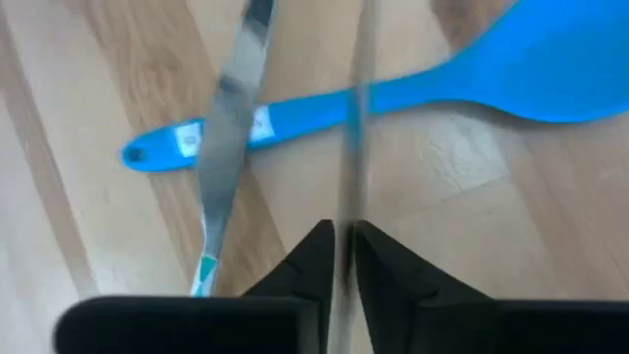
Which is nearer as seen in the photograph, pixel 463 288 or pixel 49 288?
pixel 463 288

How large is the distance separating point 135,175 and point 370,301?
0.377 feet

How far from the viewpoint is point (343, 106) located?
0.112m

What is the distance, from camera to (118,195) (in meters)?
0.143

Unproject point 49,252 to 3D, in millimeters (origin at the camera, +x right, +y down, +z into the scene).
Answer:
(-125, 35, 150)

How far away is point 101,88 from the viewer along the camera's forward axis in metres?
0.146

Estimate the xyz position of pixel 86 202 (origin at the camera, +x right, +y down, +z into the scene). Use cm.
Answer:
(-10.5, 1.1, 14.6)

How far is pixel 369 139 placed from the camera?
12.2 cm

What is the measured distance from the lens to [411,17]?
0.390 ft

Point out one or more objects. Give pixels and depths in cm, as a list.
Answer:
- blue spoon [472, 73]: 10.3 cm

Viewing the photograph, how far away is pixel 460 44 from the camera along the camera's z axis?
0.115 m

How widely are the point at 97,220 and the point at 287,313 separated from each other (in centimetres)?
14.7

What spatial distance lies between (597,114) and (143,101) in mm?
169

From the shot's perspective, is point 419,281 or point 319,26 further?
point 319,26

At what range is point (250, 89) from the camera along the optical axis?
119 millimetres

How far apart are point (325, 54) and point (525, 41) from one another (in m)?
0.067

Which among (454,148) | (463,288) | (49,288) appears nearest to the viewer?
(463,288)

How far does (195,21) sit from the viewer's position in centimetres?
13.7
